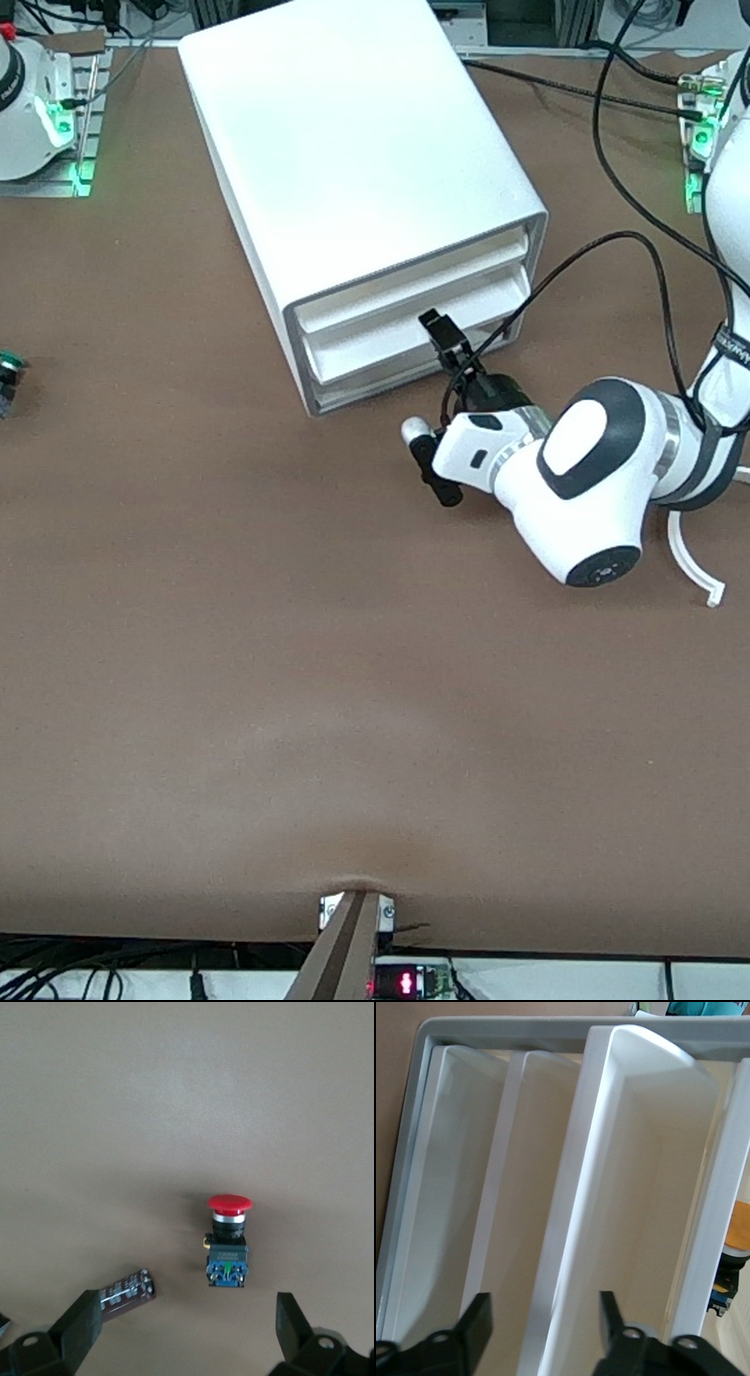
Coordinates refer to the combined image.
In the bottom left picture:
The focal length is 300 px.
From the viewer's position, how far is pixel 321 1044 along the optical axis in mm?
255

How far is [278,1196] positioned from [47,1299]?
9.81 inches

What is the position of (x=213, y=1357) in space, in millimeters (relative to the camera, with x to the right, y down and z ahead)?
(27, 173, 307)

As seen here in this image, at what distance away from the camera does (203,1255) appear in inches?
11.48

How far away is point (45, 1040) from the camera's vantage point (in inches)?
10.75

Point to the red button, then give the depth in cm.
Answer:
(230, 1236), 26.0 cm

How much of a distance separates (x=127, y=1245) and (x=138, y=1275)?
0.031 meters

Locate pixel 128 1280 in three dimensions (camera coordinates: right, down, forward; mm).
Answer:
(-54, 84, 282)

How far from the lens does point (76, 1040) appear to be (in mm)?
271

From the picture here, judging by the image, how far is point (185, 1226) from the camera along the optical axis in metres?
0.289

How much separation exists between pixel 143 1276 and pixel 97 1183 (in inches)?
3.80

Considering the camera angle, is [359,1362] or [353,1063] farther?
[353,1063]

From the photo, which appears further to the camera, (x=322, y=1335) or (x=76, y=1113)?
(x=76, y=1113)

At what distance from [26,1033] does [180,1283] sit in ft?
0.873

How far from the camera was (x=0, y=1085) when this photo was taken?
11.10 inches

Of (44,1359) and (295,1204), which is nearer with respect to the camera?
(44,1359)

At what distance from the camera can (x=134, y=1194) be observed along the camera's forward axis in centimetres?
28.7

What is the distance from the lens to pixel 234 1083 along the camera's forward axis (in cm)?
26.6
